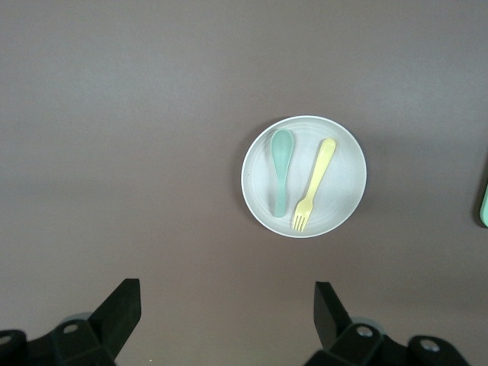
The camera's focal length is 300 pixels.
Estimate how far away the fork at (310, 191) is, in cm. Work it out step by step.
True size ≈ 16.1 cm
Edges: (295, 230), (331, 139)
Size in pixels = √((331 − 295)² + (230 − 139)²) = 98 px
Distance = focal length × true size / size in pixels = 300 × 16.1 / 98 = 49.3 cm
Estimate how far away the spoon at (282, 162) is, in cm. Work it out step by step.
True size ≈ 14.5 cm
Edges: (282, 129), (282, 216)
Size in pixels = 216 − 129 = 87 px
Distance = focal length × true size / size in pixels = 300 × 14.5 / 87 = 50.0 cm
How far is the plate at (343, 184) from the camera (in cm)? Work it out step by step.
True size ≈ 19.9 cm
Edges: (241, 176), (366, 176)
Size in pixels = 366 − 241 = 125 px
Distance = focal length × true size / size in pixels = 300 × 19.9 / 125 = 47.8 cm
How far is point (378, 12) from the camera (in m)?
0.432
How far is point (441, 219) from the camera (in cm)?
51.0
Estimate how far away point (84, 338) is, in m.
0.098
